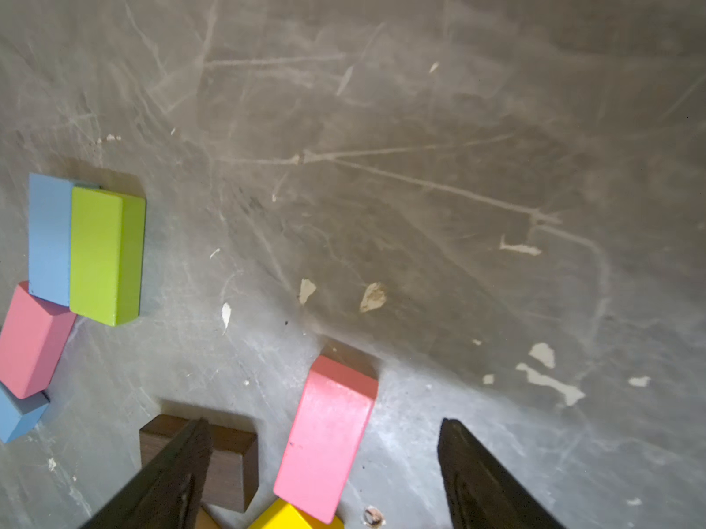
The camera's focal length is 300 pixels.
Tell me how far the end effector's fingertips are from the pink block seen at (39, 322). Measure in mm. The pink block seen at (39, 322) lies roughly 165 millimetres from the fingertips.
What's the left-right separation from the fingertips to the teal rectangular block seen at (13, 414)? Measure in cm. Lining my fingers up with the teal rectangular block seen at (13, 414) takes a sideways move of 18.1 centimetres left.
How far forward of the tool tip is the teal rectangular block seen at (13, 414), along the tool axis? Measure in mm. Along the tool axis, the teal rectangular block seen at (13, 414) sits beyond the tool tip by 57 millimetres.
